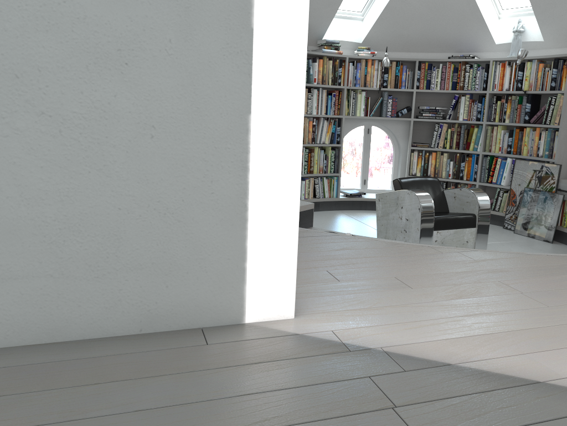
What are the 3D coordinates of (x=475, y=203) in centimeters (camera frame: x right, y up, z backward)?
(181, -5, -462)

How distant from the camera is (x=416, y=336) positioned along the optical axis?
146 centimetres

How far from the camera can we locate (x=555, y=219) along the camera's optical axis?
213 inches

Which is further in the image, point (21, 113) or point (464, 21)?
point (464, 21)

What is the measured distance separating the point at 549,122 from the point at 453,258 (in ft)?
13.7

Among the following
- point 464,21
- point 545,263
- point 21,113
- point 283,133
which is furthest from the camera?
point 464,21

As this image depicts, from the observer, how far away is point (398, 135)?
6959mm

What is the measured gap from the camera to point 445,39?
6393 mm

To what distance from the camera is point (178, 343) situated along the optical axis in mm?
1362

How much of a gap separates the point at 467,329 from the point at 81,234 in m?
1.18

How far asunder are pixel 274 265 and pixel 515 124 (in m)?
5.36

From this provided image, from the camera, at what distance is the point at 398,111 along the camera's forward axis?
6.72 m

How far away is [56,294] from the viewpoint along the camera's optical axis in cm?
132

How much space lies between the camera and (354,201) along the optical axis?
676 cm

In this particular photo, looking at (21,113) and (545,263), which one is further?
(545,263)

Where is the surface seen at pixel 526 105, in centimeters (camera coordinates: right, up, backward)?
(289, 110, -583)

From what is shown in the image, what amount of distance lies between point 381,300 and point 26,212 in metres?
1.16

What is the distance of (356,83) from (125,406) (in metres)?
5.91

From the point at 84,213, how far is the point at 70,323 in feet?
1.02

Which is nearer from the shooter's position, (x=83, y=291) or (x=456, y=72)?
(x=83, y=291)

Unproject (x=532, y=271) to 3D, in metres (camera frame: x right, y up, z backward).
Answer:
(1.08, -0.32, -2.13)

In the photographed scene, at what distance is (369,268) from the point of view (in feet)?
6.83

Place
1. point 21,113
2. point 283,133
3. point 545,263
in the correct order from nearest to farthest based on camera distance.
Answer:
point 21,113
point 283,133
point 545,263
